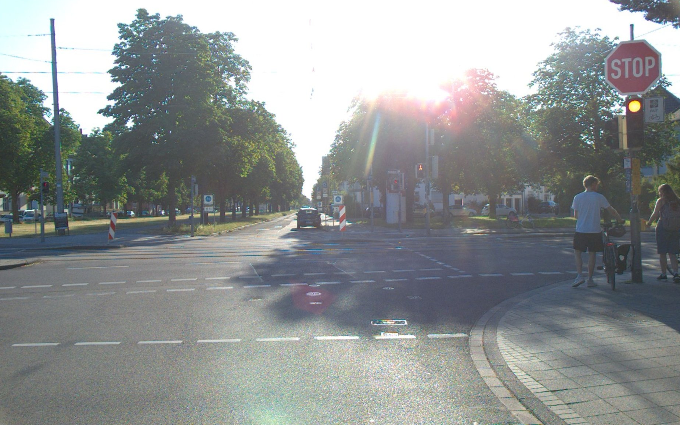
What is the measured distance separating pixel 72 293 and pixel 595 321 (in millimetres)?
8811

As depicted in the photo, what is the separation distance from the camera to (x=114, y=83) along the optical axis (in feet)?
128

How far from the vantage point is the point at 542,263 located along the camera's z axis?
14.2 meters

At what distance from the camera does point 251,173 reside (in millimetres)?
67050

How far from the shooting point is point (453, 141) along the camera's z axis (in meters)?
32.1

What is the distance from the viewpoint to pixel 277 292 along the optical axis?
1061 centimetres

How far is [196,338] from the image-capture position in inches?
277

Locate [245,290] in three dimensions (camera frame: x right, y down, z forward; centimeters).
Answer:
(-175, 137, 1097)

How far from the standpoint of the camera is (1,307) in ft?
31.8

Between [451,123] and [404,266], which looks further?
[451,123]

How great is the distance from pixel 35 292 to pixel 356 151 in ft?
110

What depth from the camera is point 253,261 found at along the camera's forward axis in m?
15.8

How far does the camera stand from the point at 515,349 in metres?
6.46

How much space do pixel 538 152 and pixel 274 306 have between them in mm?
29767

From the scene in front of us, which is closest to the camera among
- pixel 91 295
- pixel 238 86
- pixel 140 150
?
pixel 91 295

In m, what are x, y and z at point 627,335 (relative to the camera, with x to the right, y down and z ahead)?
(3.18, 1.30, 6.54)

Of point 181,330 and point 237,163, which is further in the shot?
point 237,163

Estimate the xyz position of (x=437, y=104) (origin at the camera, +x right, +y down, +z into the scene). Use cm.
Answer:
(546, -576, 3312)

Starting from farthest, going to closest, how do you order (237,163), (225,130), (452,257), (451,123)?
(237,163) → (225,130) → (451,123) → (452,257)

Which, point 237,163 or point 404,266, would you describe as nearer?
point 404,266

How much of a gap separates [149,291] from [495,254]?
9.62m

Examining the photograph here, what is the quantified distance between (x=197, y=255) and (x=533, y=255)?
385 inches

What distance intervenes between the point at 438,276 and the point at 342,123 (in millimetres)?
46145
